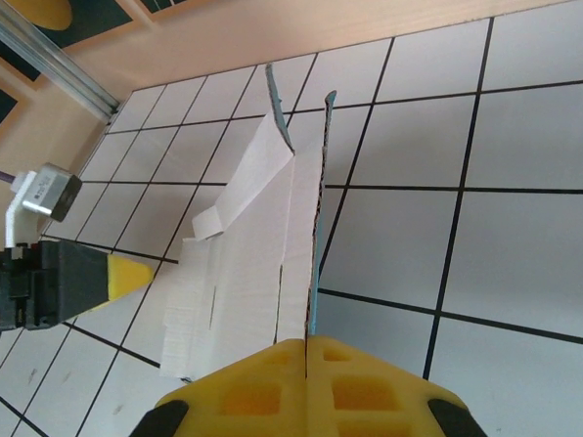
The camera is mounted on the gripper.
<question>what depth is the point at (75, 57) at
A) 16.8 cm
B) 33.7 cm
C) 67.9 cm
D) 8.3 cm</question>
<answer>C</answer>
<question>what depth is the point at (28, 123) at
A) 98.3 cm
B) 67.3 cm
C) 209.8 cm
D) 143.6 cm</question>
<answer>B</answer>
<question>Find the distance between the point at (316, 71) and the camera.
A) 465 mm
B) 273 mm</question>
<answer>A</answer>
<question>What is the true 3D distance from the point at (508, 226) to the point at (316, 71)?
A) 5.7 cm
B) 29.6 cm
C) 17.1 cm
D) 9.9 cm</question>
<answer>B</answer>
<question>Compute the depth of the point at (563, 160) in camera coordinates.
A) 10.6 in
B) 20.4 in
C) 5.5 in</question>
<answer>A</answer>
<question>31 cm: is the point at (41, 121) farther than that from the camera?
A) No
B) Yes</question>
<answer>B</answer>
